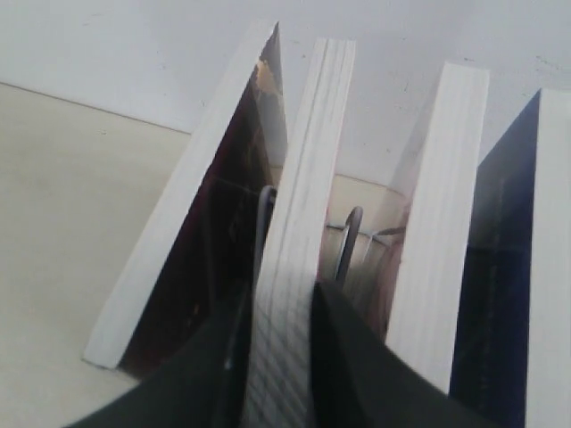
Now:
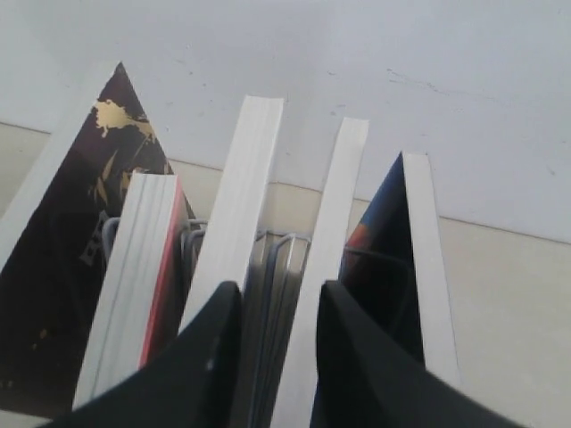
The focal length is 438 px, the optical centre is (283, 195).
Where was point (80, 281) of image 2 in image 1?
[225, 256]
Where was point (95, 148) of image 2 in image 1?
[251, 111]
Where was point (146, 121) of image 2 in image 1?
[282, 94]
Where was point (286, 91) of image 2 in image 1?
[408, 78]
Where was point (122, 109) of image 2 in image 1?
[272, 75]
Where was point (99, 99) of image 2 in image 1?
[260, 57]
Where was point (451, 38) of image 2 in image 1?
out of view
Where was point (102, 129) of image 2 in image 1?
[258, 92]
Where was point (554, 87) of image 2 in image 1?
out of view
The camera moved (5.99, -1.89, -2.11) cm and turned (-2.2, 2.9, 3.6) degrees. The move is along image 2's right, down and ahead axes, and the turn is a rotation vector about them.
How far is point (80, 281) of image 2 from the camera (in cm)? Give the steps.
Same point in image 1: (225, 256)
Lens distortion: small
Corrected for the turn = (225, 256) rotated by (2.2, -2.9, -3.6) degrees = (206, 244)
Shift in x = 206 - 80 = 126 px
Pixels from centre = 206 - 283 = -77 px
Depth = (focal length * move right - pixels from centre * move ahead) / shift = (438 * 5.99 - (-77) * (-2.11)) / 126 = (2623.62 - 162.47) / 126 = 2461.15 / 126 = 19.5 cm
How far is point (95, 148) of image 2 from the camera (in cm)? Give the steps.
Same point in image 1: (251, 111)
Lens distortion: small
Corrected for the turn = (251, 111) rotated by (2.2, -2.9, -3.6) degrees = (222, 96)
Shift in x = 222 - 95 = 127 px
Pixels from centre = 222 - 283 = -61 px
Depth = (focal length * move right - pixels from centre * move ahead) / shift = (438 * 5.99 - (-61) * (-2.11)) / 127 = (2623.62 - 128.71) / 127 = 2494.91 / 127 = 19.6 cm
